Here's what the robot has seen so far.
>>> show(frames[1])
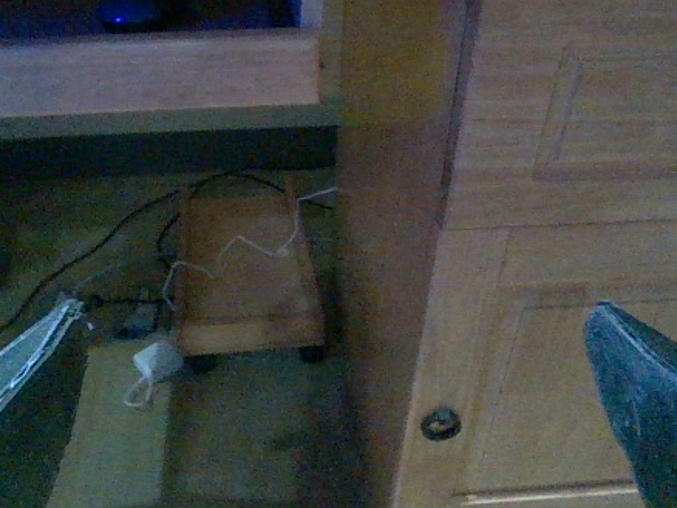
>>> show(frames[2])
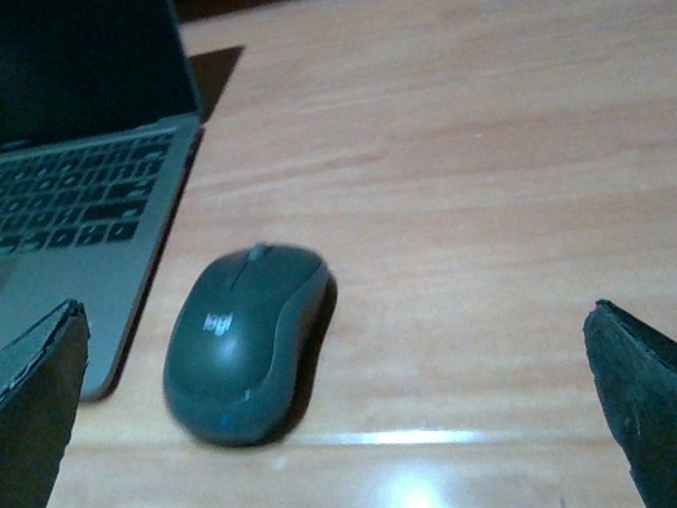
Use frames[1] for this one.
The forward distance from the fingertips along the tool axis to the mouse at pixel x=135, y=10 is 31.7 centimeters.
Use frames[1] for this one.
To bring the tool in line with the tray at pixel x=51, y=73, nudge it left.
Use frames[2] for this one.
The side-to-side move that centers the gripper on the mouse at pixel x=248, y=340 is 2.1 centimeters left.
